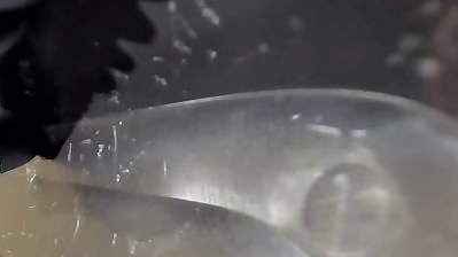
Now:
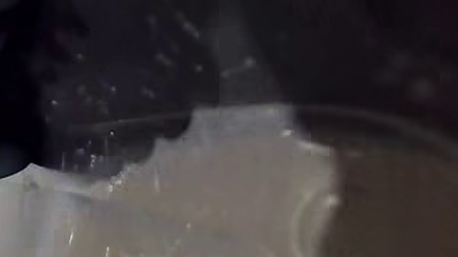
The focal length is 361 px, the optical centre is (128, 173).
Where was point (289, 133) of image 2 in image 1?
moved
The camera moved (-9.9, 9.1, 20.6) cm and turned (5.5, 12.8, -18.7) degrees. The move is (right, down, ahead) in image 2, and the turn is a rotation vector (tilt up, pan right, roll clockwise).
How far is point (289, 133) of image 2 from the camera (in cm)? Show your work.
Match in image 1: it moved, so can't triangulate
Depth by eye ~ 6.1 cm
